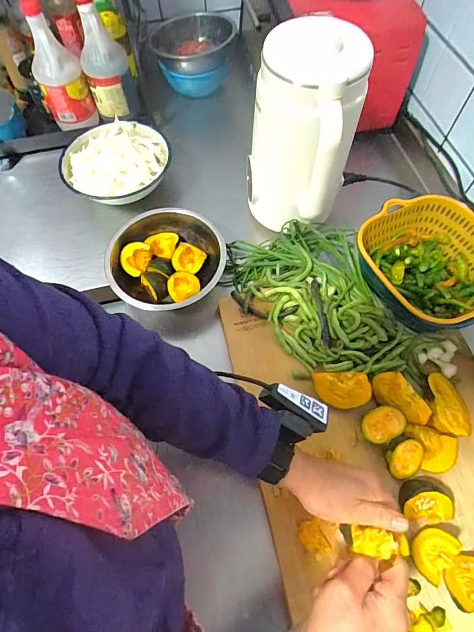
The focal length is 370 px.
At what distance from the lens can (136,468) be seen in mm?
220

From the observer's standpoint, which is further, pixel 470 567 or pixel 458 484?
pixel 458 484

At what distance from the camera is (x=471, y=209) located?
0.563 metres

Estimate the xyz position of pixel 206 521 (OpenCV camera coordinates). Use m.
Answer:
(-0.045, 0.299, 0.526)

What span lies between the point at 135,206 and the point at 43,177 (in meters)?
0.216

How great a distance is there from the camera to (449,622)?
1.302ft

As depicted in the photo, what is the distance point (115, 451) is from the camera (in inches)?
8.29

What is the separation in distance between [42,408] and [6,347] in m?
0.037

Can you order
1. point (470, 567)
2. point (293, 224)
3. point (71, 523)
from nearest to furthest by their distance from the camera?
point (71, 523), point (470, 567), point (293, 224)

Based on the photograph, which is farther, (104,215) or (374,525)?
(104,215)

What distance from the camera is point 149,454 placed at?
0.250 meters

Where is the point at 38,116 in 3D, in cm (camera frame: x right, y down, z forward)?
(-43.4, -43.5, 80.1)

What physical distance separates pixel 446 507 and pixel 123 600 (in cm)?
40.6

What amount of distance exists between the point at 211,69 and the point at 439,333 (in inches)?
28.45

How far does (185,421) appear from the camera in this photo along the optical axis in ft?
1.086

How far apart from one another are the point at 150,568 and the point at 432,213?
0.613 meters

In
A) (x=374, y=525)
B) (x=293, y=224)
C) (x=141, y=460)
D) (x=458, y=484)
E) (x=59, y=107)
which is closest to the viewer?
(x=141, y=460)

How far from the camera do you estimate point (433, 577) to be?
389 millimetres

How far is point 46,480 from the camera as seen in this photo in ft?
0.531

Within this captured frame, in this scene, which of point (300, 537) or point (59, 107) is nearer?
point (300, 537)

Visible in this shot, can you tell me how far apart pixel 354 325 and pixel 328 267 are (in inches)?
4.24

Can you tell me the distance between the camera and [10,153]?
30.33 inches

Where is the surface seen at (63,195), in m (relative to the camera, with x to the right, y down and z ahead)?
(-0.334, -0.232, 0.704)
